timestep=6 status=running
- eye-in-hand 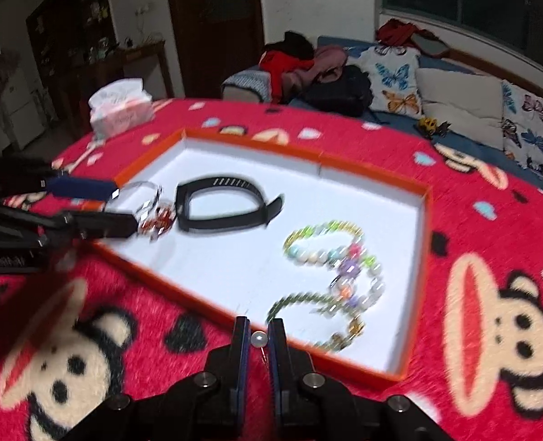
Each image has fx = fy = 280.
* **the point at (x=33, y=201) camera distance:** 0.323 meters.
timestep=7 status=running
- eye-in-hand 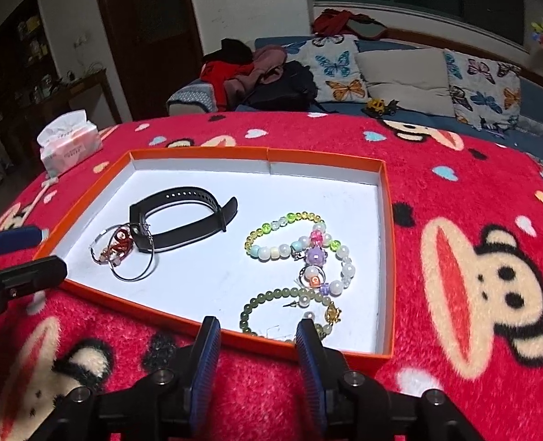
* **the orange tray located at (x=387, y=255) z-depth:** 0.182 meters.
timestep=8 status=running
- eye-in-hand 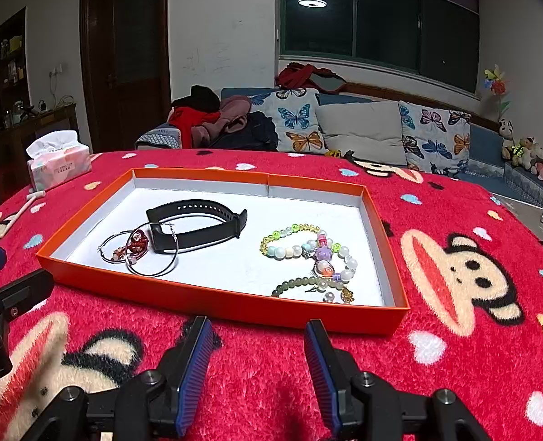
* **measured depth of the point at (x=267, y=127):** 1.542 meters.
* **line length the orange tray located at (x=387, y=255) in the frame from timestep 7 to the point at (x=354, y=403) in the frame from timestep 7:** 0.133 meters.
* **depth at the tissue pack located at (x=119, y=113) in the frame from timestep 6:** 0.428 meters.
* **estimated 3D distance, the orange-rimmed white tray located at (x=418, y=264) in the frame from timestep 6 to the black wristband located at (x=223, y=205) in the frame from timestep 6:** 0.183 meters.
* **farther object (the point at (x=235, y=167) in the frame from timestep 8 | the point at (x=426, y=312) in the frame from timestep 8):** The point at (x=235, y=167) in the frame from timestep 8.
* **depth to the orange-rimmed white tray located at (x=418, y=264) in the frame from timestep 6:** 0.194 meters.
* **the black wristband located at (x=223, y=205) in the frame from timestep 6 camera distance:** 0.268 meters.
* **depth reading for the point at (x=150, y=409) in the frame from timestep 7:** 0.057 meters.
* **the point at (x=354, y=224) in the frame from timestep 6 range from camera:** 0.244 meters.
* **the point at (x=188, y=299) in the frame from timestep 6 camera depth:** 0.172 meters.
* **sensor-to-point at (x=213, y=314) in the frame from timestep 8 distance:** 0.180 meters.
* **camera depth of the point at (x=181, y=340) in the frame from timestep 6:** 0.170 meters.
